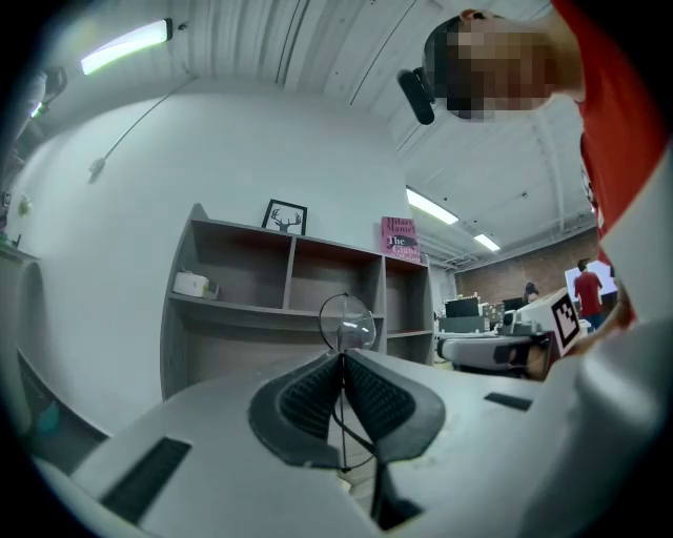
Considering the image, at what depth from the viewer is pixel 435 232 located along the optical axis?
3.117 metres

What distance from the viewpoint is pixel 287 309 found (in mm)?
386

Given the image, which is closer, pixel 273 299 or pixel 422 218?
pixel 273 299

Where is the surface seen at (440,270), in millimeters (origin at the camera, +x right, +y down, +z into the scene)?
(3388, 35, 4773)

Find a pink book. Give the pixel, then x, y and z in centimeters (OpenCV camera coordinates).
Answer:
(400, 239), at (28.1, -14.0, 69.1)

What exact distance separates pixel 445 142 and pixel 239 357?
2587 millimetres

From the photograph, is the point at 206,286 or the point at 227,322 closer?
the point at 206,286

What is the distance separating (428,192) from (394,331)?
8.093 ft

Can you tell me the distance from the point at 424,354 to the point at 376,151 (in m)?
1.275

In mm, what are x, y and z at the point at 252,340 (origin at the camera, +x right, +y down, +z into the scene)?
(-270, 225, 438)

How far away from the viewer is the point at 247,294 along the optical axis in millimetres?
465

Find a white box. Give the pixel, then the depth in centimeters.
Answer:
(191, 283), 31.3 centimeters

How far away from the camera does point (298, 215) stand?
585 mm

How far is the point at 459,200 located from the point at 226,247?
3182 mm

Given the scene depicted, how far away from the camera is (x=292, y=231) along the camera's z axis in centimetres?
53.9

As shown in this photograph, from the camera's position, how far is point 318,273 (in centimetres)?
57.7

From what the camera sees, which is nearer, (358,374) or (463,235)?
(358,374)

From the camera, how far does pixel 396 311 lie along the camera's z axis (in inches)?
26.50

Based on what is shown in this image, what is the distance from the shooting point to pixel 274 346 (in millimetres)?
462
